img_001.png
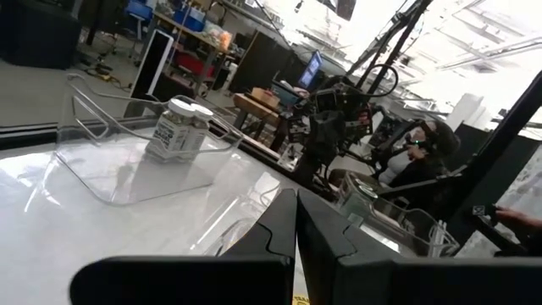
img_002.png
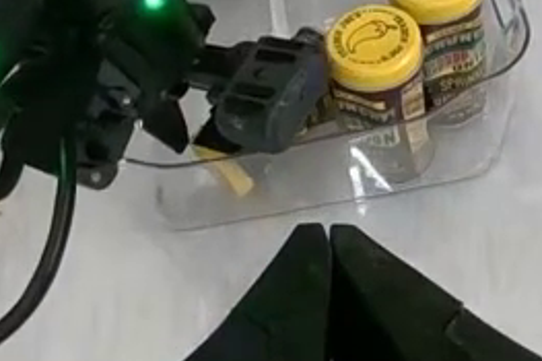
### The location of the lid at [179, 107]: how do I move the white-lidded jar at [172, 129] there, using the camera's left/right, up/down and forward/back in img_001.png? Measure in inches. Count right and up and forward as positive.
[0.5, 1.6, 0.2]

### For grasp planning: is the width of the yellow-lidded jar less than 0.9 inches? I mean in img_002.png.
no

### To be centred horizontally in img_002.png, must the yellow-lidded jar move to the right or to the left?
left

